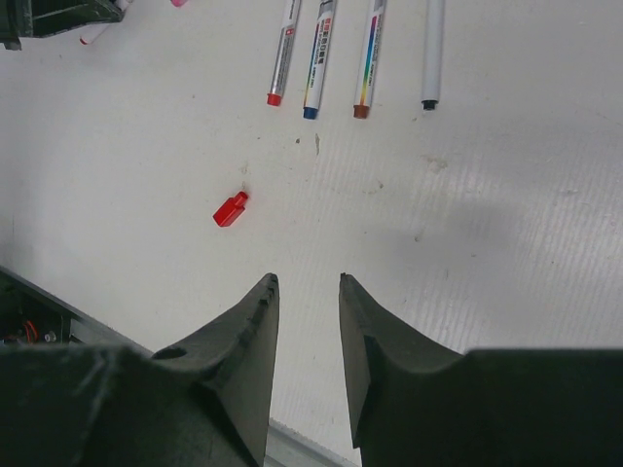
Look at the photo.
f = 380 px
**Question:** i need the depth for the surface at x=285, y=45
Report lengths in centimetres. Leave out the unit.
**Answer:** 26.9

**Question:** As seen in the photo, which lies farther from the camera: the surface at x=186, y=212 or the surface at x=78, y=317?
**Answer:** surface at x=78, y=317

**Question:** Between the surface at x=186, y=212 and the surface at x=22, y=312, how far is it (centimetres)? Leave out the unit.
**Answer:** 30.8

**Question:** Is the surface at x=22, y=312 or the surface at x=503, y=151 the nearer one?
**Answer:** surface at x=503, y=151

